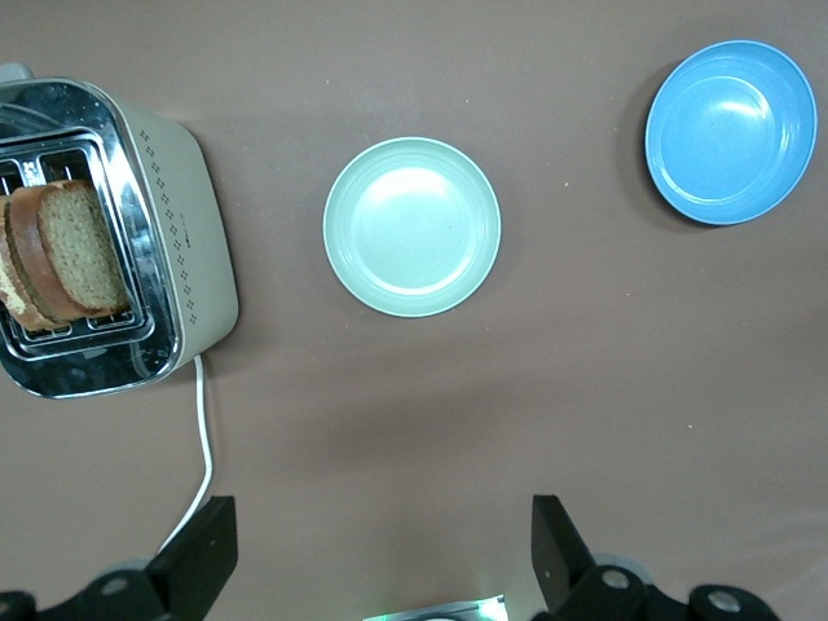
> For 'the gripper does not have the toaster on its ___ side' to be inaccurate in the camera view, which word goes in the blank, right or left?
Left
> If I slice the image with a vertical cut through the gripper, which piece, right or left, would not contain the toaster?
Right
